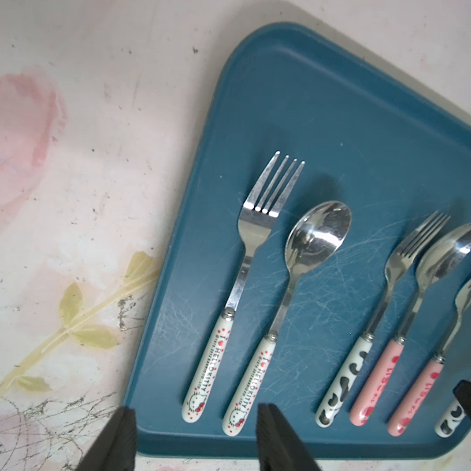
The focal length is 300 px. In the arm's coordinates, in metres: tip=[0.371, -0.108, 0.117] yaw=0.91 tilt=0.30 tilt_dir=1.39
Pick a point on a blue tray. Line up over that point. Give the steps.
Blue tray: at (394, 157)
Spot straight below the gripper: (157, 291)
Gap right in the picture ~ 0.156 m
Gap up in the picture ~ 0.071 m
Picture right, in the arm's axes = (cos(yaw), sin(yaw)) = (cos(0.91), sin(0.91)) = (0.614, 0.790)
Picture up, in the arm's axes = (-sin(yaw), cos(yaw)) = (-0.790, 0.614)
Move = gap right * picture right + gap up * picture up = 0.156 * (0.614, 0.790) + 0.071 * (-0.790, 0.614) = (0.040, 0.167) m
Goal = tip + move = (0.371, -0.108) + (0.040, 0.167) = (0.411, 0.059) m
Length of the move = sqrt(0.040**2 + 0.167**2) = 0.172 m
Lined up to begin with (within 0.02 m)? 0.172 >= 0.02, so no
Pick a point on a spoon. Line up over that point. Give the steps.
Spoon: at (317, 234)
Spot straight below the gripper: (157, 291)
Gap right in the picture ~ 0.095 m
Gap up in the picture ~ 0.031 m
Picture right, in the arm's axes = (cos(yaw), sin(yaw)) = (cos(0.91), sin(0.91)) = (0.614, 0.790)
Picture up, in the arm's axes = (-sin(yaw), cos(yaw)) = (-0.790, 0.614)
Move = gap right * picture right + gap up * picture up = 0.095 * (0.614, 0.790) + 0.031 * (-0.790, 0.614) = (0.034, 0.094) m
Goal = tip + move = (0.371, -0.108) + (0.034, 0.094) = (0.405, -0.014) m
Length of the move = sqrt(0.034**2 + 0.094**2) = 0.100 m
Lined up to begin with (within 0.02 m)? 0.100 >= 0.02, so no
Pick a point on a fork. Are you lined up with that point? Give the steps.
Fork: at (467, 293)
Spot straight below the gripper: (157, 291)
Gap right in the picture ~ 0.262 m
Gap up in the picture ~ -0.033 m
Picture right, in the arm's axes = (cos(yaw), sin(yaw)) = (cos(0.91), sin(0.91)) = (0.614, 0.790)
Picture up, in the arm's axes = (-sin(yaw), cos(yaw)) = (-0.790, 0.614)
Move = gap right * picture right + gap up * picture up = 0.262 * (0.614, 0.790) + (-0.033) * (-0.790, 0.614) = (0.187, 0.187) m
Goal = tip + move = (0.371, -0.108) + (0.187, 0.187) = (0.558, 0.079) m
Length of the move = sqrt(0.187**2 + 0.187**2) = 0.264 m
Lined up (within 0.02 m)? 0.264 >= 0.02, so no
